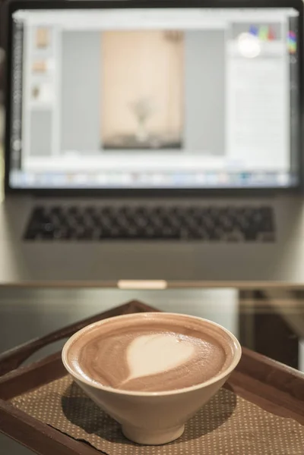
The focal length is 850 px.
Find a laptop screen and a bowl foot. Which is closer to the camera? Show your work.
Laptop screen: at (155, 98), depth ≈ 112.4 cm
Bowl foot: at (152, 434), depth ≈ 54.1 cm
Compare the depths: 54.1 < 112.4
Answer: bowl foot
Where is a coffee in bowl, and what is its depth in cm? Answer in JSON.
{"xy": [152, 370], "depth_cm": 54.7}
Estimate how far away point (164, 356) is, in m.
0.564
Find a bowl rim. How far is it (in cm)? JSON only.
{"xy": [151, 393], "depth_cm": 51.2}
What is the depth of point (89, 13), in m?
1.123
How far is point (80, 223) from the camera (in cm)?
104.7
